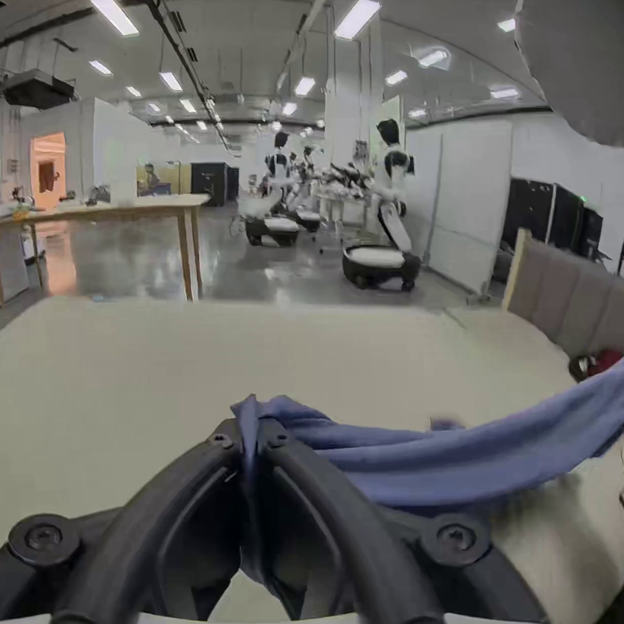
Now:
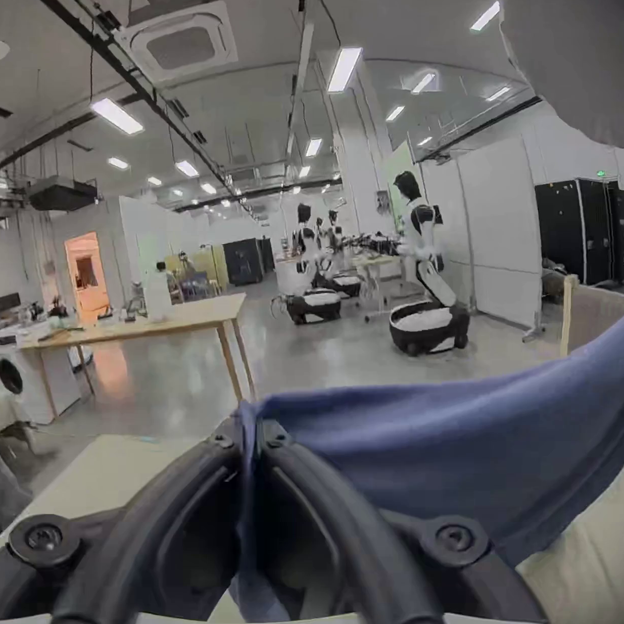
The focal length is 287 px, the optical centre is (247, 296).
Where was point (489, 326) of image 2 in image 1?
[437, 283]
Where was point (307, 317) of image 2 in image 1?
[263, 239]
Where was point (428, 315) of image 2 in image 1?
[382, 254]
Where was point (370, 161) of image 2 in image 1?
[357, 114]
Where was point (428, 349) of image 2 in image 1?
[375, 284]
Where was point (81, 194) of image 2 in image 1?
[58, 92]
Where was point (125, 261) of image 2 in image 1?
[89, 166]
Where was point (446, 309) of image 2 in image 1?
[400, 253]
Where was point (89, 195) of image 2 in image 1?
[65, 94]
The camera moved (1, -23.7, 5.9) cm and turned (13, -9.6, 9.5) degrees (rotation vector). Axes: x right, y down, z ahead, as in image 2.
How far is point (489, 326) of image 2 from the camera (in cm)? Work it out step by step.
Same point in image 1: (437, 283)
Lens distortion: too large to triangulate
Depth ≈ 222.6 cm
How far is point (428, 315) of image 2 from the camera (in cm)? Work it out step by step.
Same point in image 1: (382, 254)
Lens distortion: too large to triangulate
Depth ≈ 208.9 cm
